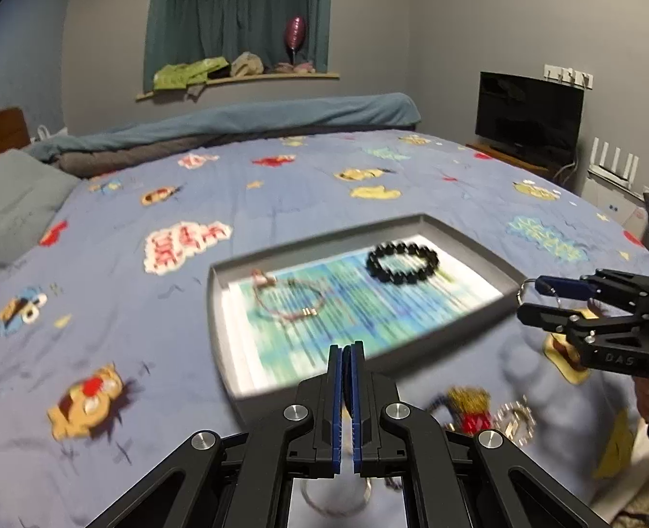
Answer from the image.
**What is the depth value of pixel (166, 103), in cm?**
~177.7 centimeters

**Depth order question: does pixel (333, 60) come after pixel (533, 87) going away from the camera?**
Yes

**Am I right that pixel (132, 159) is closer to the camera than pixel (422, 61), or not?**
Yes

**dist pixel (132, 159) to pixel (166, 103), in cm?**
~125.3 centimeters

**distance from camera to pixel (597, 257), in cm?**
~37.2 centimeters

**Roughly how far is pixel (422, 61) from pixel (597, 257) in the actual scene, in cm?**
~240.5 centimeters

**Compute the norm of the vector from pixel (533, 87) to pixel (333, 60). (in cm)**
~158.9 centimeters

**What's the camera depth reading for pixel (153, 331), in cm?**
~27.6 centimeters

